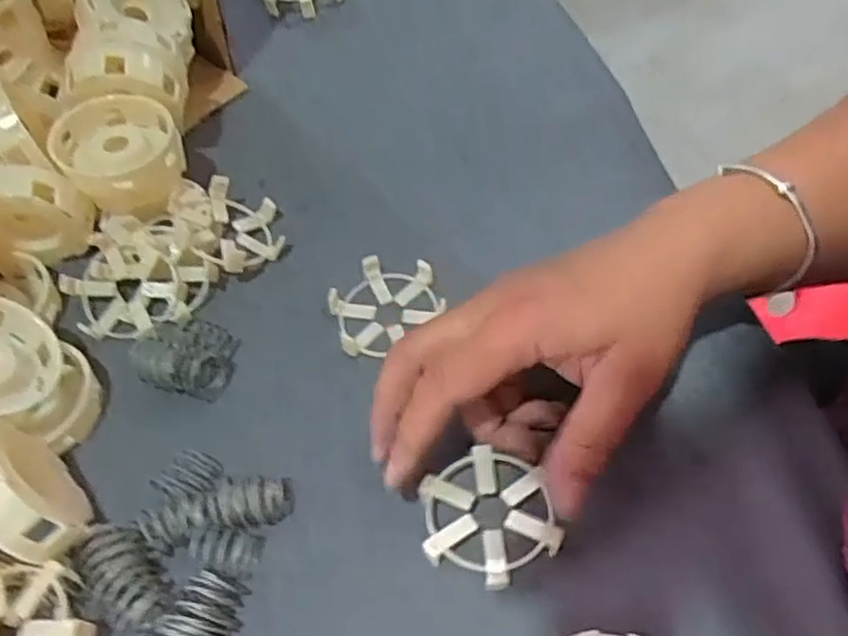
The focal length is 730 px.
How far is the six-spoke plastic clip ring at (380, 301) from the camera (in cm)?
39.7
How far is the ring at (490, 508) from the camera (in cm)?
31.8
